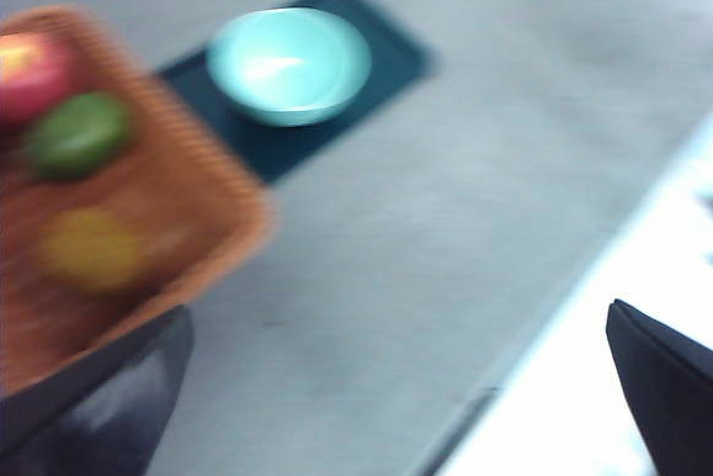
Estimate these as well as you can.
(1) Looking at the golden fruit at (91, 247), how wide is it (cm)? Round it. Number only.
Solution: 7
(2) I'm curious how wide the mint-green bowl at (291, 65) is. Report lengths in cm. Round it. Number only.
Solution: 16
(3) Distance of the mint-green bowl at (291, 65) relative to the golden fruit at (91, 247) (cm)? Round it. Number only.
Solution: 26
(4) Tell me how far into the scene the mint-green bowl at (291, 65) sits, measured from the camera. Report lengths in cm. Round it. Number only.
Solution: 56
(5) How far away from the viewer does the golden fruit at (91, 247) sit (cm)? Round it. Number only.
Solution: 39
